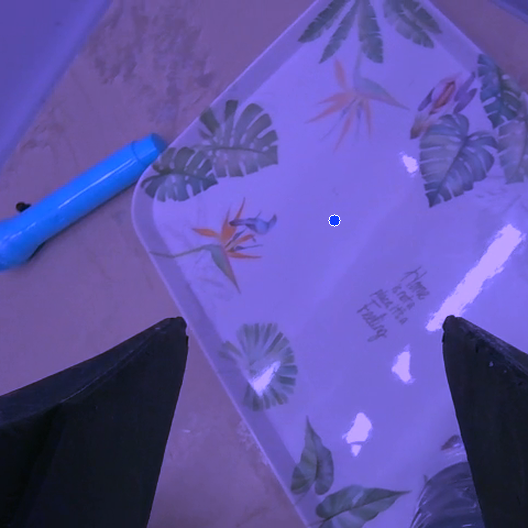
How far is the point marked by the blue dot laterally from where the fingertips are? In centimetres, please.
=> right by 1.7 centimetres
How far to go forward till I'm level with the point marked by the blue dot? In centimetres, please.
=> 19.9 centimetres
